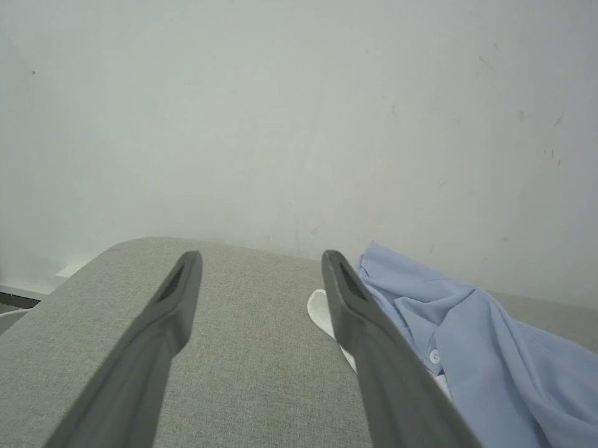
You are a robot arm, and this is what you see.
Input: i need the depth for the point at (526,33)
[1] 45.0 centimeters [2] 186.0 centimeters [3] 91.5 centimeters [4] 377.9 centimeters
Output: 1
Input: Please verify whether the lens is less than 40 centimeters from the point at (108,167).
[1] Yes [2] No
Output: 2
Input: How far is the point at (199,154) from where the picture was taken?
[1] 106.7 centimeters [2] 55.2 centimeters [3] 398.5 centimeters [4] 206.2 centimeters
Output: 2
